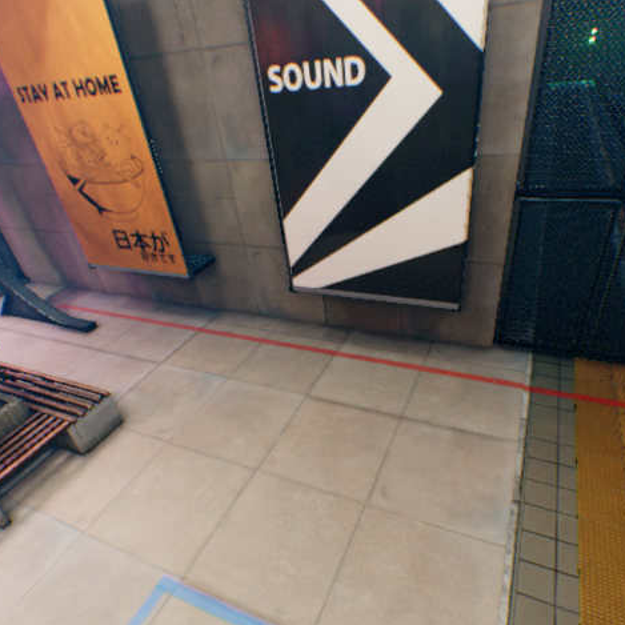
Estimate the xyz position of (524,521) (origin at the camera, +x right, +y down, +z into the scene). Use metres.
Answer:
(2.29, 2.27, 4.35)

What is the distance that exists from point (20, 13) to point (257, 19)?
13.0 feet

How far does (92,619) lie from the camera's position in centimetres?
401

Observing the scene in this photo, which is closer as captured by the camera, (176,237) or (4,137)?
(176,237)

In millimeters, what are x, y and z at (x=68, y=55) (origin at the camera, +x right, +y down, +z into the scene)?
(-3549, -3708, 6696)

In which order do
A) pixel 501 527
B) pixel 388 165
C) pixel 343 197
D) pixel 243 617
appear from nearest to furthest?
pixel 243 617
pixel 501 527
pixel 388 165
pixel 343 197

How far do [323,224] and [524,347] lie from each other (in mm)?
3802

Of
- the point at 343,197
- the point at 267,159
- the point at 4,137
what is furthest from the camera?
the point at 4,137

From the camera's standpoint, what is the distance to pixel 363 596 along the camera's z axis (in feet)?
12.7

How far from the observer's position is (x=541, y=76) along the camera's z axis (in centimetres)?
518

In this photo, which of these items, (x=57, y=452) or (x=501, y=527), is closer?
(x=501, y=527)

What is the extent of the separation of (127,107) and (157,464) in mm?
5218

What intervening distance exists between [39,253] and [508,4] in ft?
36.7

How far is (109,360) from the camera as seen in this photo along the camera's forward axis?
319 inches

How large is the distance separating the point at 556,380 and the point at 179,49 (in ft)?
24.6

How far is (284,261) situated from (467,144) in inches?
153

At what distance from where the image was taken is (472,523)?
4385 mm

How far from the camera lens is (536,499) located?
4.57m

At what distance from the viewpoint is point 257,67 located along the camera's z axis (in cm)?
555

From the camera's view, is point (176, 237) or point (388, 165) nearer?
point (388, 165)

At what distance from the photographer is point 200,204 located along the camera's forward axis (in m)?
8.13

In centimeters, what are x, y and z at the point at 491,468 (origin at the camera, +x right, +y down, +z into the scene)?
(217, 190, 496)

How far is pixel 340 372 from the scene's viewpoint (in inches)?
273
